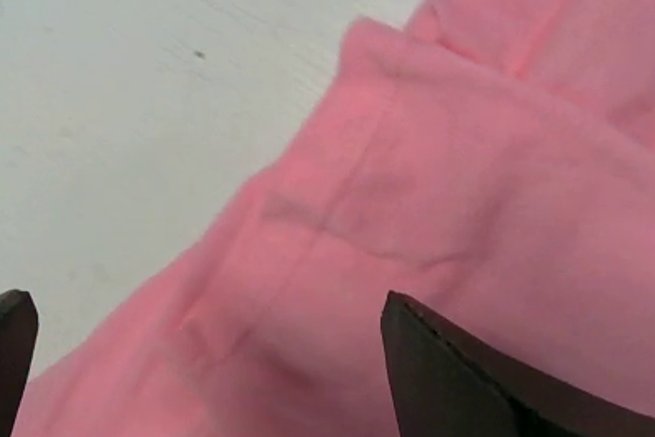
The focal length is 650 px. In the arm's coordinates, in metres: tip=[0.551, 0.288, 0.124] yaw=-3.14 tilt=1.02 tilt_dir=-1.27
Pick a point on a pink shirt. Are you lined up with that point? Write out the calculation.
Pink shirt: pixel (500, 207)
Spot straight below the gripper: (337, 295)
Gap right in the picture ≈ 0.057 m
Gap up in the picture ≈ 0.031 m
Picture right, in the arm's axes = (cos(yaw), sin(yaw)) = (cos(-3.14), sin(-3.14)) = (-1.000, -0.002)
Picture up, in the arm's axes = (-sin(yaw), cos(yaw)) = (0.002, -1.000)
Move = gap right * picture right + gap up * picture up = 0.057 * (-1.000, -0.002) + 0.031 * (0.002, -1.000) = (-0.057, -0.031) m
New position = tip + move = (0.551, 0.288) + (-0.057, -0.031) = (0.494, 0.257) m
Length of the move = sqrt((-0.057)^2 + (-0.031)^2) = 0.065 m
Lined up (within 0.02 m)? 0.065 >= 0.02, so no
